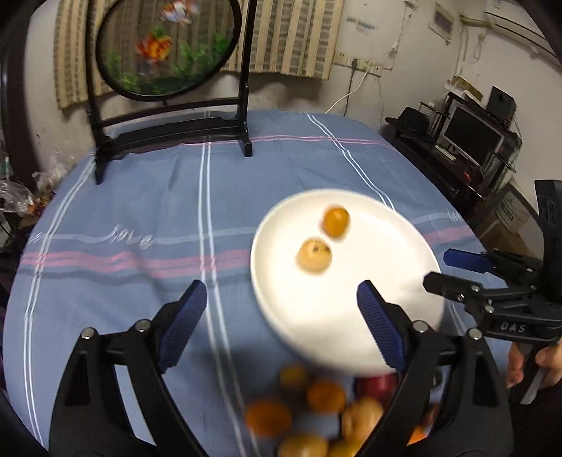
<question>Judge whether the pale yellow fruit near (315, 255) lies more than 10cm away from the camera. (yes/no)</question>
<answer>yes</answer>
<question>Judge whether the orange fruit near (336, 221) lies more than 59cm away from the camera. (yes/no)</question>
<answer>no</answer>
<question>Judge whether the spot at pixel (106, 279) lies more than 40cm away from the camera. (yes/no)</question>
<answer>no</answer>
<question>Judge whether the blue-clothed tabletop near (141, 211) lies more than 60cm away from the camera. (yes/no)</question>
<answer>no</answer>
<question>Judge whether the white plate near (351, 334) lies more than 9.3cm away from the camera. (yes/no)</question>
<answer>yes</answer>
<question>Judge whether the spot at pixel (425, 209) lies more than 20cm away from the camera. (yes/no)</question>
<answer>yes</answer>
